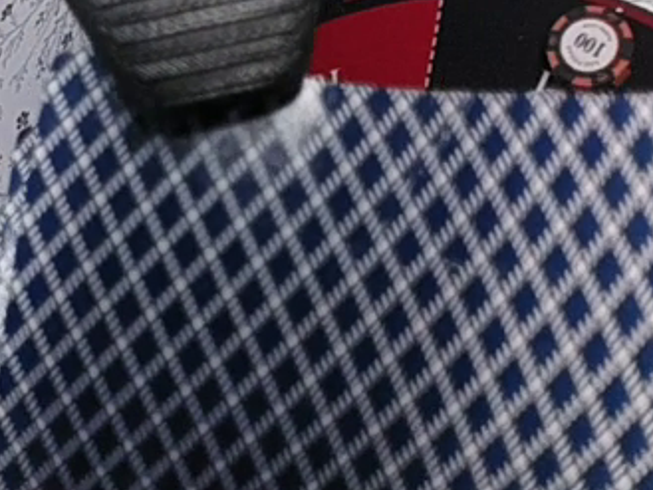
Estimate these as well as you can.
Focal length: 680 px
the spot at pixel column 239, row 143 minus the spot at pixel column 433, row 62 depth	-273 mm
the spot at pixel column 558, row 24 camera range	285 mm
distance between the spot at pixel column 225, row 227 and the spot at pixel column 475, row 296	22 mm
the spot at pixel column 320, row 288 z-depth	56 mm
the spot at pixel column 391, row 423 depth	57 mm
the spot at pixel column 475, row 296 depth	55 mm
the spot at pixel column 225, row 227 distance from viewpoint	56 mm
